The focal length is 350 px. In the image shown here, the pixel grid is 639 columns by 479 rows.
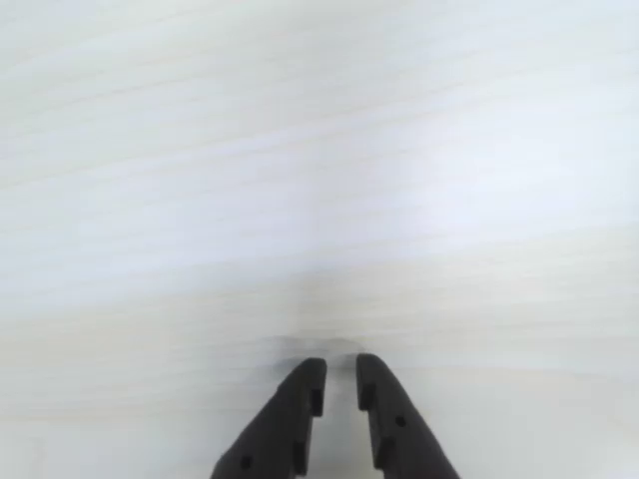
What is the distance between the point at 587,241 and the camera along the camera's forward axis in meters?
0.108

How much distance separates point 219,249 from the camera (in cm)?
12.6

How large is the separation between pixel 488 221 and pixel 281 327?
7.7cm

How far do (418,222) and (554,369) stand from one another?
6.3 centimetres

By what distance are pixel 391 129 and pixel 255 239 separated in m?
0.060

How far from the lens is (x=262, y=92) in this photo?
0.122m

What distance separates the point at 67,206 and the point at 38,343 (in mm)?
56

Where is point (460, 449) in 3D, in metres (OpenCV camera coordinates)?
(0.056, 0.062, 0.114)

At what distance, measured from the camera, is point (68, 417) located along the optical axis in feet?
0.447

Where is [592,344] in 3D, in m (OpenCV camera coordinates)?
(0.094, 0.026, 0.108)

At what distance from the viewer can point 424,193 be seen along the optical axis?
11.5 cm

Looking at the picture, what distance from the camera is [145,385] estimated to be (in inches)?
5.16

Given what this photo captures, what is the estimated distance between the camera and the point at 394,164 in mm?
116

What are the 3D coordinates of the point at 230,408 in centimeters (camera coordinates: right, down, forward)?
(-2.2, 5.3, 12.6)

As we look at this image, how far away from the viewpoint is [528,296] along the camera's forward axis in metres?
0.111

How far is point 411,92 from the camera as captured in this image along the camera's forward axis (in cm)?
11.5

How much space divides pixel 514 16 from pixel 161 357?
16.7 centimetres
